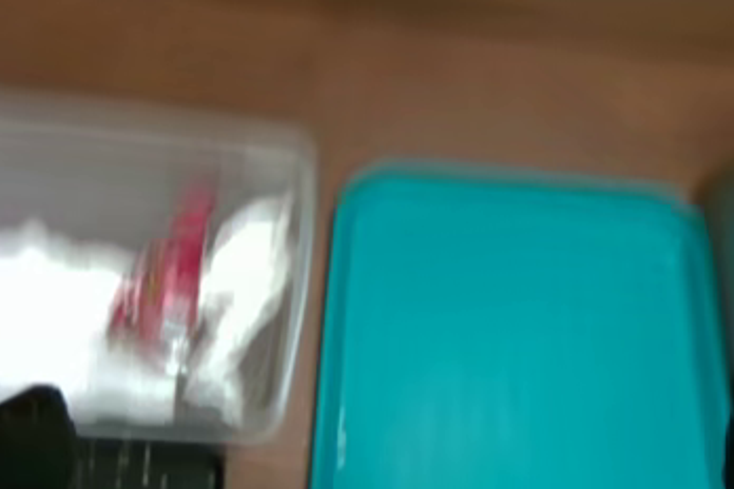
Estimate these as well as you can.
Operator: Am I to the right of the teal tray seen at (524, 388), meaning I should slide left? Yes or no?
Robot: No.
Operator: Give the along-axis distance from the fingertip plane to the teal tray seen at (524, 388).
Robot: 31.9 cm.
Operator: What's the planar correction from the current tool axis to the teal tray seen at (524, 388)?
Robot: 8.9 cm right, 29.1 cm down.
